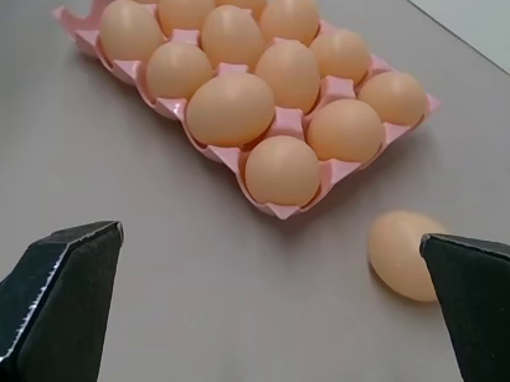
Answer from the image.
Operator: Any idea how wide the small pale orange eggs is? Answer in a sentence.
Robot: I'd estimate 47 millimeters.
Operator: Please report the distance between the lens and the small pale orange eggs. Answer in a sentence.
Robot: The depth is 253 millimeters.
